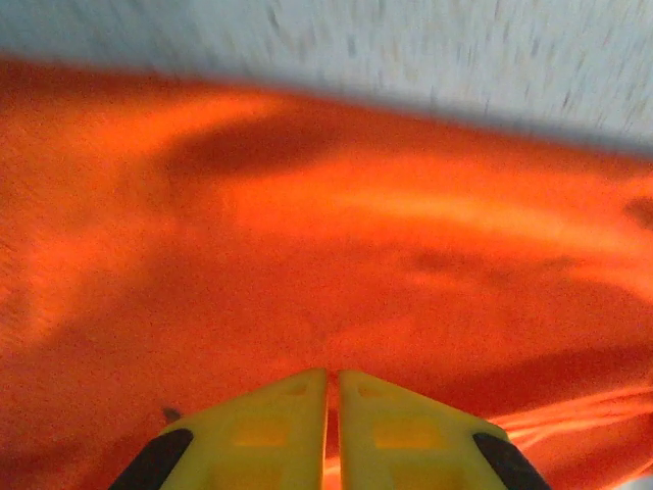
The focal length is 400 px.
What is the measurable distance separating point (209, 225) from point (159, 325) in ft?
0.123

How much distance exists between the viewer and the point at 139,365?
0.132 meters

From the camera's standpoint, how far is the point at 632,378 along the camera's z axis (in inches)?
9.27

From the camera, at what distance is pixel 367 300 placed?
15.6 cm

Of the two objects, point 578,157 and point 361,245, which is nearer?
point 361,245

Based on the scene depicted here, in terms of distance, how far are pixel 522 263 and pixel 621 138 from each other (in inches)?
2.81

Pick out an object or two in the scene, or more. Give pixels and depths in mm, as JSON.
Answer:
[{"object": "t-shirt", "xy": [336, 235], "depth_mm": 142}]

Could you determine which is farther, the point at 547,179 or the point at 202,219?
the point at 547,179

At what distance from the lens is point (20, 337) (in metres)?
0.115

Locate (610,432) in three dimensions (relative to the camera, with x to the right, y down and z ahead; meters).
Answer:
(0.186, 0.123, 0.257)

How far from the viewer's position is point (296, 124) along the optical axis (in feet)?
0.406

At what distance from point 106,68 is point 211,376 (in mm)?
103

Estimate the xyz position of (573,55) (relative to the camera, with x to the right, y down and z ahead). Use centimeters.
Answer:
(9.6, -7.3, 15.2)

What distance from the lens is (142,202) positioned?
0.116m

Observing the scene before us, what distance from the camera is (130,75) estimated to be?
0.343ft

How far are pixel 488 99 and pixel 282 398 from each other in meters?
0.129

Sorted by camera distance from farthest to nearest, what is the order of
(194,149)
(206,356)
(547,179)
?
(547,179), (206,356), (194,149)

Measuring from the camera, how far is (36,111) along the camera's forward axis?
0.099 m
